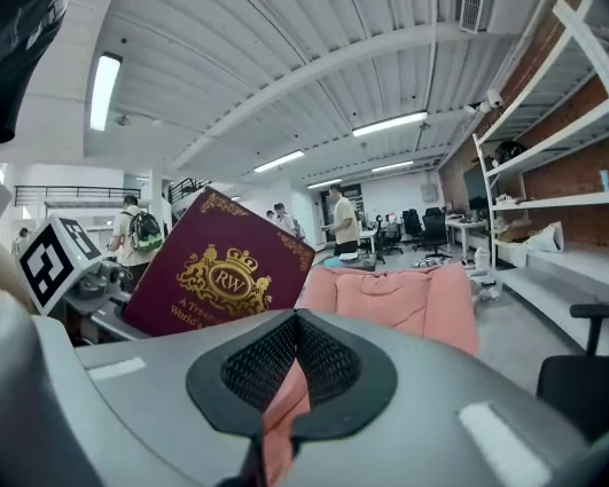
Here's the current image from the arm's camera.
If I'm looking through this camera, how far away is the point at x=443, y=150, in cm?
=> The depth is 384 cm.
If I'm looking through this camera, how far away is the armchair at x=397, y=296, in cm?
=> The depth is 59 cm.
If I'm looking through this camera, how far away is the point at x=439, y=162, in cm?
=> The depth is 432 cm.
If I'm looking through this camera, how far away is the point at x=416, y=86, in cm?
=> The depth is 169 cm.
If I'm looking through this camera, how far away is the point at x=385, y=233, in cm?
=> The depth is 495 cm.
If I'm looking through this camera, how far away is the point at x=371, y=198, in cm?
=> The depth is 544 cm.
